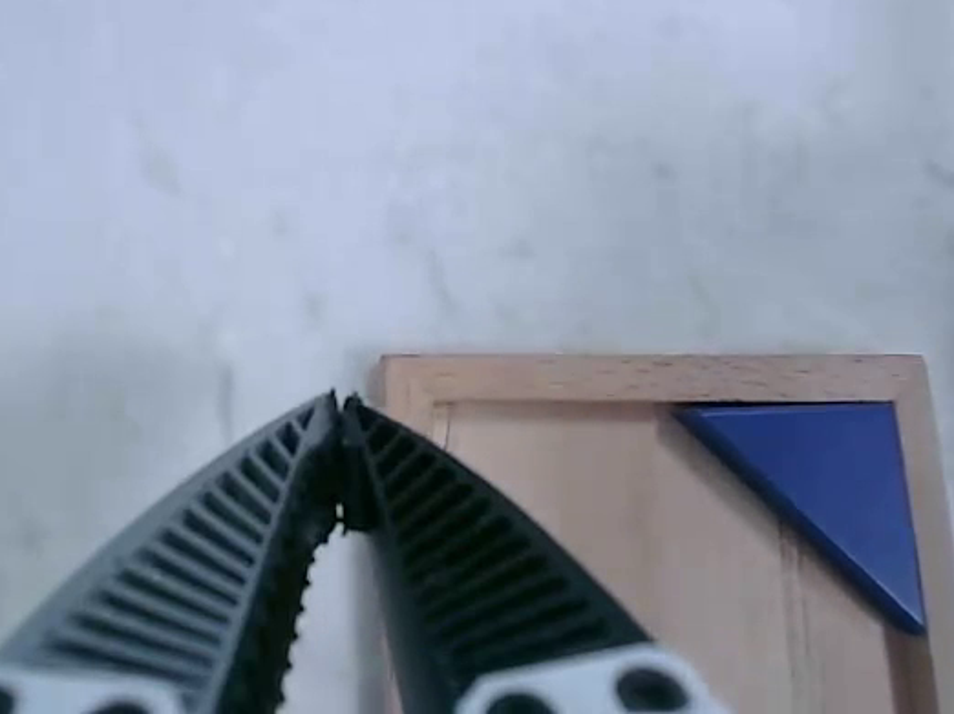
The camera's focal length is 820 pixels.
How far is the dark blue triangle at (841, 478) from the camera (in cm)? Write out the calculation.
Actual size ≈ 3.1 cm
Edge pixels: (796, 526), (894, 423)
Size in pixels = √((894 - 796)² + (526 - 423)²) = 142 px
Depth = focal length × actual size / size in pixels = 820 × 3.1 / 142 = 17.9 cm
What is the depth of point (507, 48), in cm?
19.1
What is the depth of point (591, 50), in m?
0.194
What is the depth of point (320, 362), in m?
0.169
